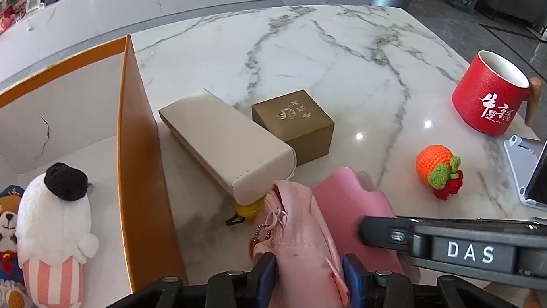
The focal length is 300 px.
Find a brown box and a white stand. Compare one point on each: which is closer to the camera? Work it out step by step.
Brown box: at (295, 124), depth ≈ 25.8 cm
White stand: at (521, 162), depth ≈ 32.2 cm
Compare the depths: 25.8 < 32.2
Closer: brown box
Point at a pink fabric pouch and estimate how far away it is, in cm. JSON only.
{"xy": [301, 243], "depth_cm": 14.6}
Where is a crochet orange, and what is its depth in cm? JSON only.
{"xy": [440, 169], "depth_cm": 25.4}
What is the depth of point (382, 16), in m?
0.542
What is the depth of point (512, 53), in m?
1.606
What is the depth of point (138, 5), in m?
1.166
